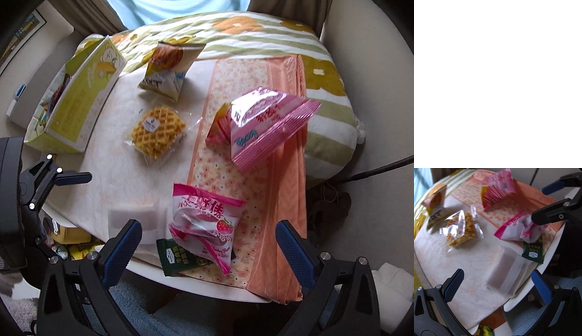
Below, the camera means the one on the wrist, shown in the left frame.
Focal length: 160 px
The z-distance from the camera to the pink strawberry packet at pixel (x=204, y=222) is 15.1 centimetres.
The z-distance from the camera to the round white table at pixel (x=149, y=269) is 18.5 centimetres.
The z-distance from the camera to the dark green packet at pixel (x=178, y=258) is 17.9 centimetres.
